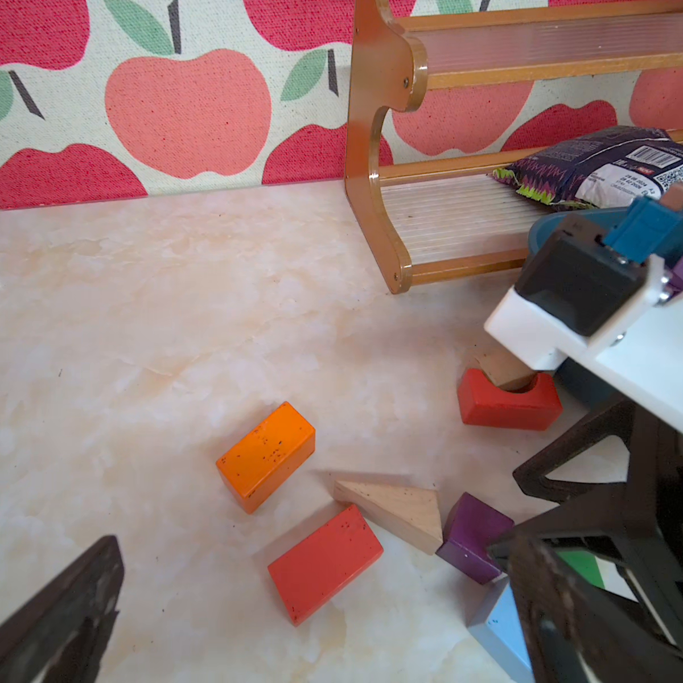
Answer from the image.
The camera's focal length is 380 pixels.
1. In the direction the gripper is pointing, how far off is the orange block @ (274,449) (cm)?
11.9 cm
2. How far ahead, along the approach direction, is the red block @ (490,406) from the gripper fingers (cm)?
14.6 cm
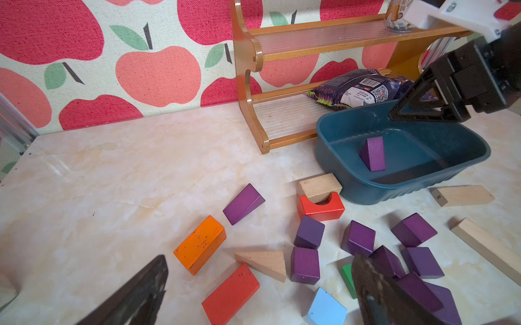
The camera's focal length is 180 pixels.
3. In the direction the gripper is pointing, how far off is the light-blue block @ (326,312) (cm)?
3.4 cm
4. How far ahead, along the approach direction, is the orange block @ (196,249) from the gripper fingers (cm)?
8.8 cm
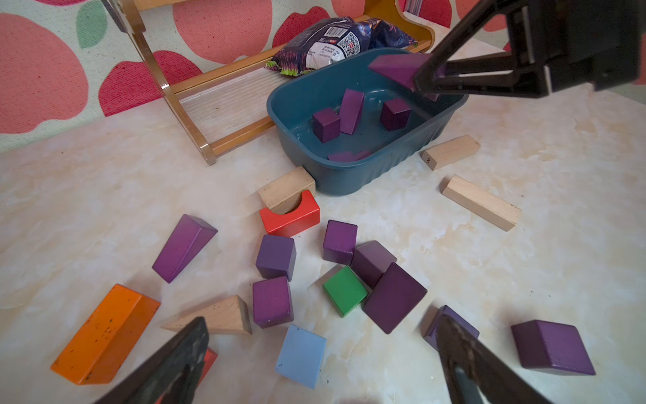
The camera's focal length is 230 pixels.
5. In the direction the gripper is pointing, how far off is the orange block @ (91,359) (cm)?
3.4 cm
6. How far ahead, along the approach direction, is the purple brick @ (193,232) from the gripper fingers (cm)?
12.6 cm
